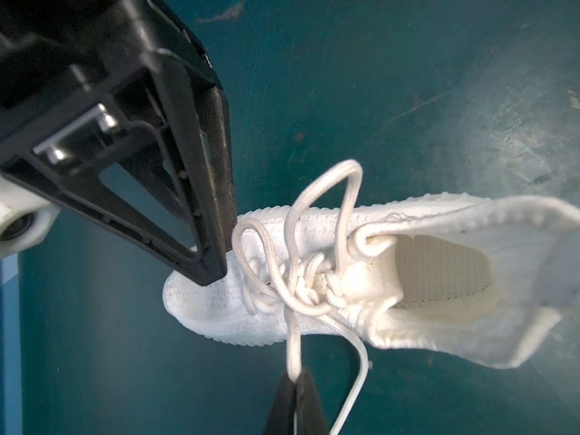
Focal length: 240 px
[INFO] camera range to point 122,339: 25.4cm
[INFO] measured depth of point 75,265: 29.6cm
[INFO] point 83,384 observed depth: 26.9cm
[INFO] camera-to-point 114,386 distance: 25.1cm
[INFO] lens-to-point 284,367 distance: 18.6cm
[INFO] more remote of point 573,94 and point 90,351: point 90,351
